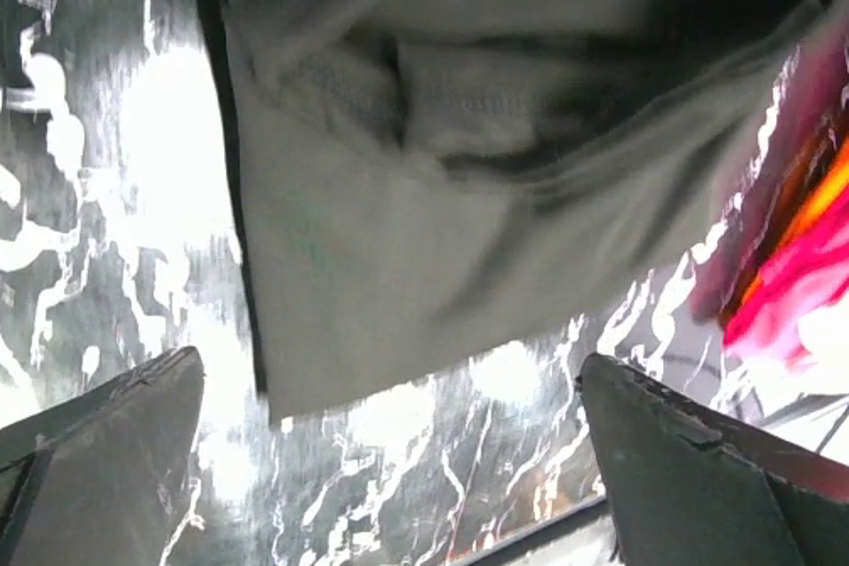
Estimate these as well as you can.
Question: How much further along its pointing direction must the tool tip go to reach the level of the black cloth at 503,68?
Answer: 89 millimeters

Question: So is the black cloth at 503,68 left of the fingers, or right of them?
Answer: right

